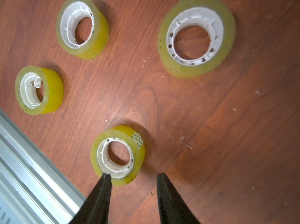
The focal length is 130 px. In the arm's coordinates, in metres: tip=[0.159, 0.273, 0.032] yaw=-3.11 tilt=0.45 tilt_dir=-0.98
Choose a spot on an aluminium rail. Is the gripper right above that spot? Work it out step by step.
Aluminium rail: pixel (10, 135)
Going straight down, the gripper lands at: (140, 174)
Gap right in the picture ≈ -0.185 m
Gap up in the picture ≈ 0.012 m
Picture right, in the arm's axes = (cos(yaw), sin(yaw)) = (cos(-3.11), sin(-3.11)) = (-1.000, -0.032)
Picture up, in the arm's axes = (-sin(yaw), cos(yaw)) = (0.032, -1.000)
Move = gap right × picture right + gap up × picture up = -0.185 × (-1.000, -0.032) + 0.012 × (0.032, -1.000) = (0.185, -0.006) m
Goal = tip + move = (0.159, 0.273) + (0.185, -0.006) = (0.344, 0.267) m
Length of the move = √(0.185² + (-0.006)²) = 0.185 m
Lined up (within 0.02 m)? 0.185 ≥ 0.02, so no
